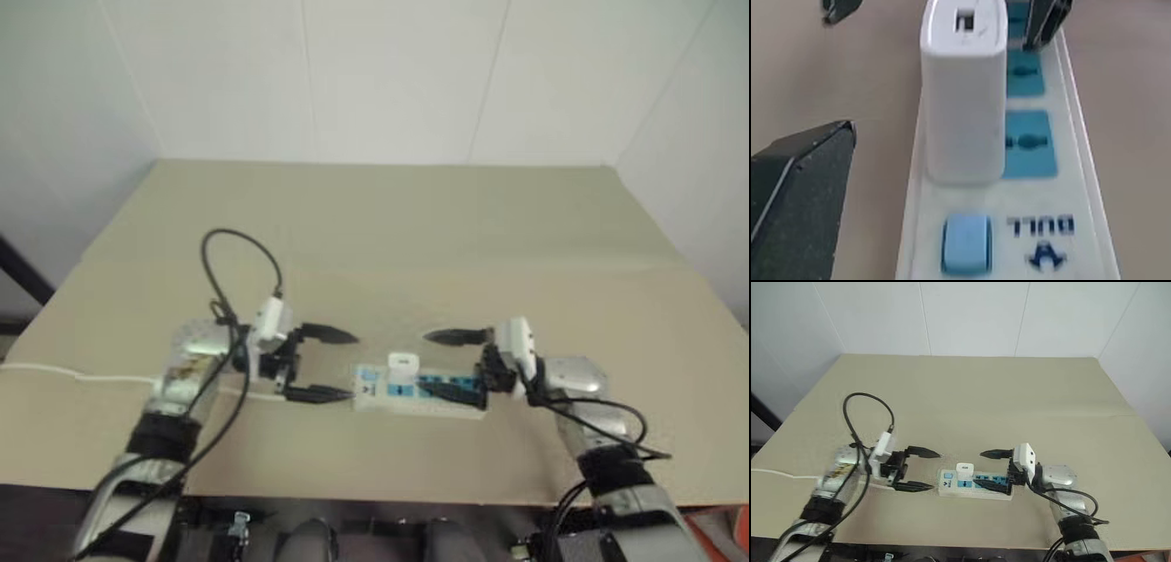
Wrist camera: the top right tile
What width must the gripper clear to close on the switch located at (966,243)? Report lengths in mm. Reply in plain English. Side to side, the width of the switch located at (966,243) is about 13 millimeters.
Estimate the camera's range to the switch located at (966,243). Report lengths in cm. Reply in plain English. Seen from the camera, the switch located at (966,243) lies at a depth of 15.0 centimeters.
